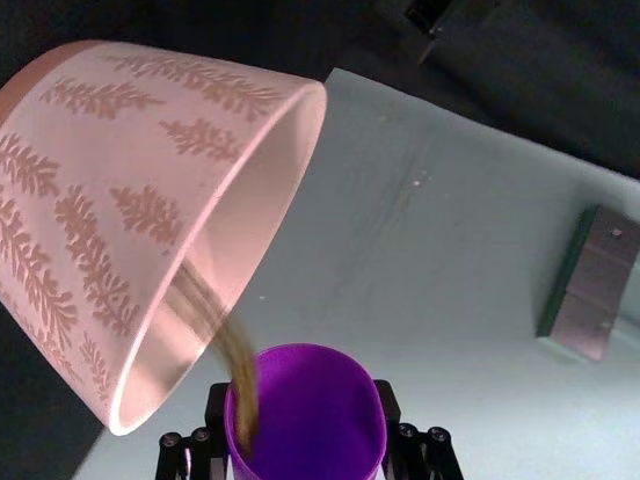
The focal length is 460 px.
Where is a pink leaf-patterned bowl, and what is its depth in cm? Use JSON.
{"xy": [72, 218], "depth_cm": 10.7}
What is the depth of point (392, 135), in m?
0.849
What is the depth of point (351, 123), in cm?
85.6
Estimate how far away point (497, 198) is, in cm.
81.6
